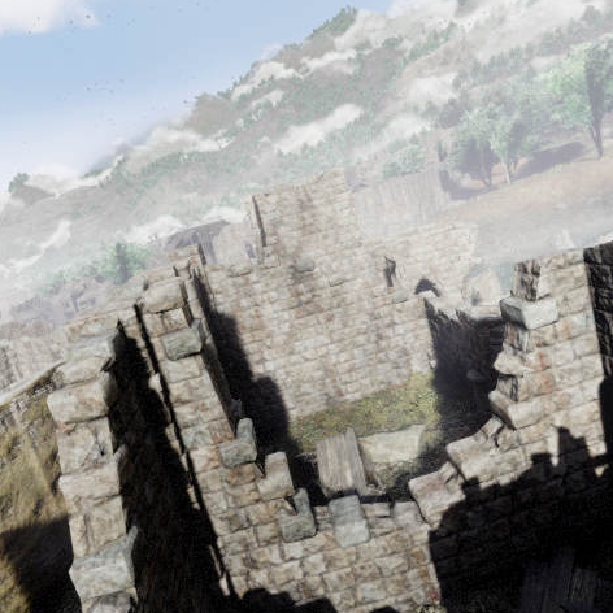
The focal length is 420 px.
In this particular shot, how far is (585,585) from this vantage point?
8.99m

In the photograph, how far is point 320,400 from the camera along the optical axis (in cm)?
1851

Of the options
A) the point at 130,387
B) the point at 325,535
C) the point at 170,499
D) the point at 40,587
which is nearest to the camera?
the point at 130,387

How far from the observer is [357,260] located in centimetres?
2198

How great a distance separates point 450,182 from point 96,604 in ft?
236

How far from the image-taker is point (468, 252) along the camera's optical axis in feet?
75.4

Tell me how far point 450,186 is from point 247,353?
6491 cm

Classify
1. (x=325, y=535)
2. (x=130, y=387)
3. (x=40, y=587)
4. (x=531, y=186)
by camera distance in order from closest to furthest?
(x=130, y=387)
(x=325, y=535)
(x=40, y=587)
(x=531, y=186)

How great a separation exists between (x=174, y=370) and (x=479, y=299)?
23483mm

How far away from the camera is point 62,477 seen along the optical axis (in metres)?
5.56

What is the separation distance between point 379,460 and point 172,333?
30.9 ft

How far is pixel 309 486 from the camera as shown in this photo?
45.3ft

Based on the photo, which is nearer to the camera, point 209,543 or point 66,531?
point 209,543

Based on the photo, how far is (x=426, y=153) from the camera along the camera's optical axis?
72.7 metres

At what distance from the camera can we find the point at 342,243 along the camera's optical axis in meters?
21.8

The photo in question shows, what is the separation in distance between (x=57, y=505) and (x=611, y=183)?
179ft

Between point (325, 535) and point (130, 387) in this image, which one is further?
point (325, 535)

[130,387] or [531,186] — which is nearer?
[130,387]

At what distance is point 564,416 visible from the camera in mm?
9200

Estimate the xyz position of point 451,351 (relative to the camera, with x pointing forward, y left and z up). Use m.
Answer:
(16.87, -5.52, -1.65)

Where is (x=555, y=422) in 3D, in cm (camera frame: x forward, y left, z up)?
(921, -501, -230)

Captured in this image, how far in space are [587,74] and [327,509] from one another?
55128 mm

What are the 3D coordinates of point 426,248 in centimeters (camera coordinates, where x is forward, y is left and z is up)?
(2297, -643, 322)
